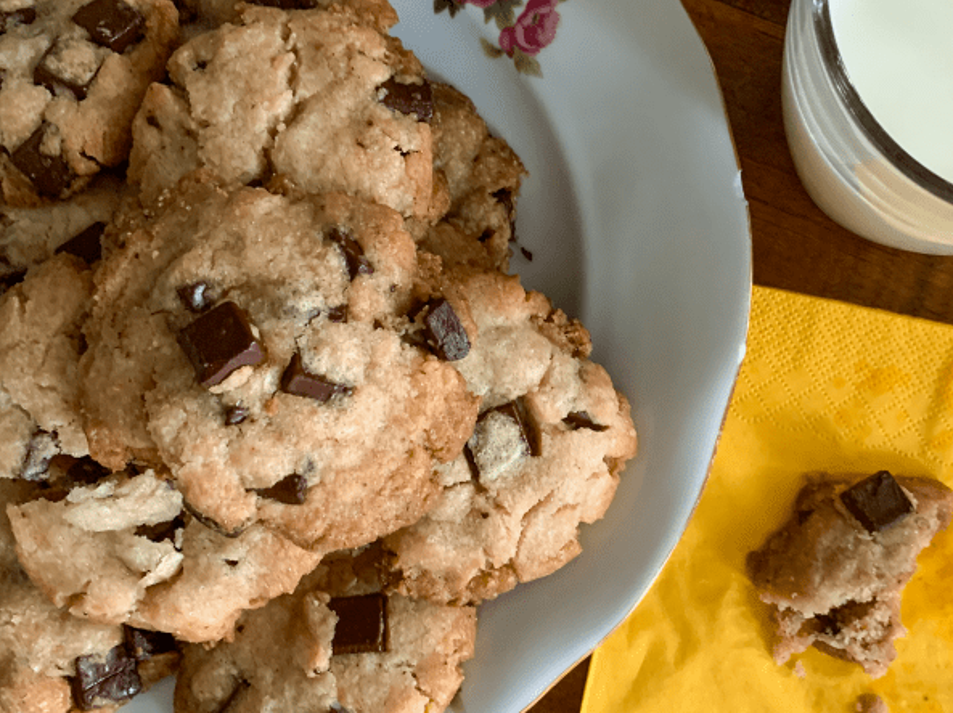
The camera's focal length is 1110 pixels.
Determine the distance from the dark chocolate piece @ x=220, y=344 to the spot at x=392, y=81.
(1) 27cm (2) 7cm (3) 52cm (4) 14cm
(2)
From where this photo was taken, how far away is the dark chocolate piece @ x=220, y=344?
(1) 19cm (2) 10cm
(1)
Taking 30cm as the threshold, is the cookie @ x=274, y=365 beyond it from the camera?
(1) Yes (2) No
(2)
I need to know if the spot at x=450, y=138 is closer than 11cm to the camera.
(1) Yes (2) No
(2)
The spot at x=392, y=81 — depth?
(1) 13cm (2) 40cm (3) 22cm (4) 7cm
(3)
i need the depth for the spot at x=388, y=143
(1) 9cm (2) 22cm (3) 14cm (4) 6cm
(2)
